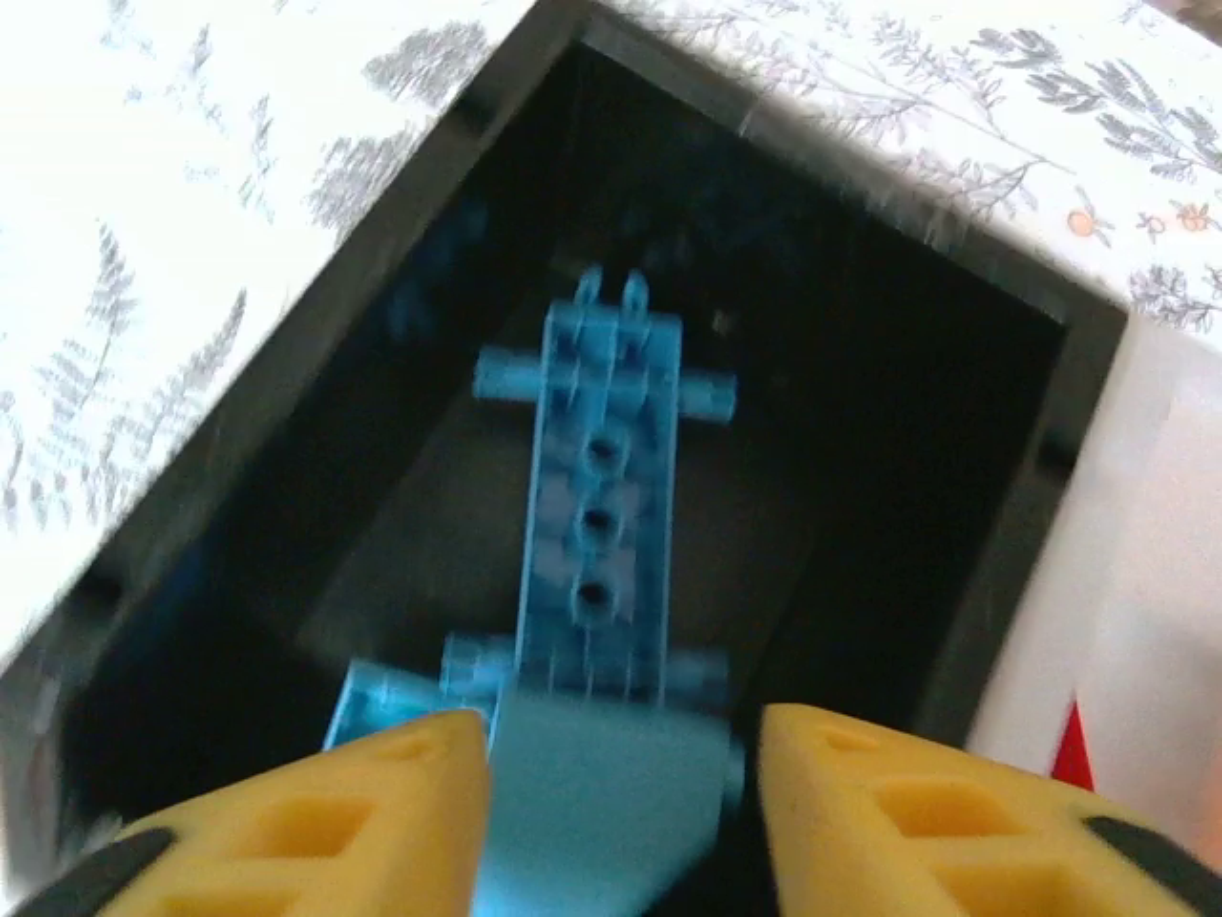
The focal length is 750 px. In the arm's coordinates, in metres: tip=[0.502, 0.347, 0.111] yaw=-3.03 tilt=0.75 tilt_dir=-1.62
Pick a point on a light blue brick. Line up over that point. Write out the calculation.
Light blue brick: at (602, 803)
Where the gripper would land: (598, 730)
Gap right in the image ≈ 0.001 m
Gap up in the image ≈ -0.011 m
Image right, in the arm's axes = (cos(yaw), sin(yaw)) = (cos(-3.03), sin(-3.03)) = (-0.994, -0.111)
Image up, in the arm's axes = (-sin(yaw), cos(yaw)) = (0.111, -0.994)
Move = gap right × image right + gap up × image up = 0.001 × (-0.994, -0.111) + (-0.011) × (0.111, -0.994) = (-0.002, 0.011) m
Goal = tip + move = (0.502, 0.347) + (-0.002, 0.011) = (0.500, 0.358) m
Distance to move = √((-0.002)² + 0.011²) = 0.011 m
Lined up to begin with (within 0.02 m)? 0.011 < 0.02, so yes
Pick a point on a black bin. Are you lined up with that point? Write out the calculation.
Black bin: at (820, 170)
Where the gripper would land: (598, 730)
Gap right in the image ≈ 0.038 m
Gap up in the image ≈ 0.092 m
Image right, in the arm's axes = (cos(yaw), sin(yaw)) = (cos(-3.03), sin(-3.03)) = (-0.994, -0.111)
Image up, in the arm's axes = (-sin(yaw), cos(yaw)) = (0.111, -0.994)
Move = gap right × image right + gap up × image up = 0.038 × (-0.994, -0.111) + 0.092 × (0.111, -0.994) = (-0.028, -0.096) m
Goal = tip + move = (0.502, 0.347) + (-0.028, -0.096) = (0.474, 0.251) m
Distance to move = √((-0.028)² + (-0.096)²) = 0.100 m
Lined up (within 0.02 m)? 0.100 ≥ 0.02, so no
